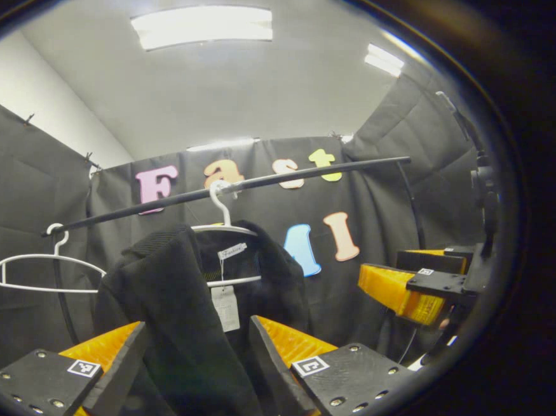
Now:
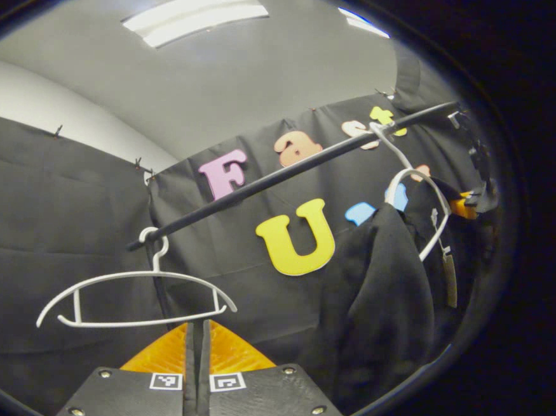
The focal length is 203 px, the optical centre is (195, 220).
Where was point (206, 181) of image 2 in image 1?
[139, 187]
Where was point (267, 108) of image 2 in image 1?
[227, 128]
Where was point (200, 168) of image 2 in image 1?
[137, 175]
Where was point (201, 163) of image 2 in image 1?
[139, 171]
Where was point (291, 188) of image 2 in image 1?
[206, 208]
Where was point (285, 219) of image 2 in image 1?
hidden
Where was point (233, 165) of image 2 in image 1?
[164, 179]
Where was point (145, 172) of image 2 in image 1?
[92, 166]
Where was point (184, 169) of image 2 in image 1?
[125, 172]
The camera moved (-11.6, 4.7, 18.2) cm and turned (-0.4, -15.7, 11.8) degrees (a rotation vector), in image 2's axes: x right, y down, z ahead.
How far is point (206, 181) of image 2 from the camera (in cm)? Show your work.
Same point in image 1: (139, 187)
Lens distortion: too large to triangulate
Depth by eye: about 114.0 cm
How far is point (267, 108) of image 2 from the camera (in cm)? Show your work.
Same point in image 1: (227, 128)
Lens distortion: too large to triangulate
Depth by eye: about 200.5 cm
